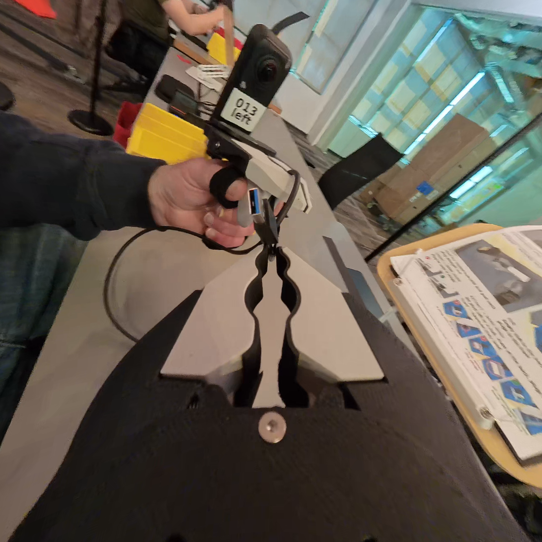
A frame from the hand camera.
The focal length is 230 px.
- Give the depth of the grey table at x=88, y=337 relative to the camera. Reply in plain English.
- From the lens, the grey table at x=88, y=337 is about 26.2 centimetres away.
- Point x=372, y=306 to the yellow bin at x=164, y=137, how far? Reply in plain English.
- As the crow flies, point x=372, y=306 to the yellow bin at x=164, y=137 is 68.3 centimetres.
- Depth estimate for the yellow bin at x=164, y=137, please. Reply in plain English.
- The yellow bin at x=164, y=137 appears at a camera distance of 51.8 centimetres.
- What is the distance between the camera and point x=31, y=158? Reply in plain English.
- Relative to the camera, point x=31, y=158 sits at a depth of 23.4 centimetres.
- From the viewpoint of this shot, is point x=482, y=61 under 800 centimetres away?
- Yep
- What is the range offset of point x=434, y=314 behind the USB plug at x=259, y=211? Reply in plain English.
- In this image, point x=434, y=314 is behind the USB plug at x=259, y=211 by roughly 22.3 centimetres.
- What's the camera depth reading for point x=189, y=147? Reply in plain English.
- Point x=189, y=147 is at a depth of 54.5 centimetres.
- How much distance lies between the USB plug at x=259, y=211 and the grey table at x=88, y=337, point to point? Reply in plain English.
- The distance of the USB plug at x=259, y=211 from the grey table at x=88, y=337 is about 27.1 centimetres.
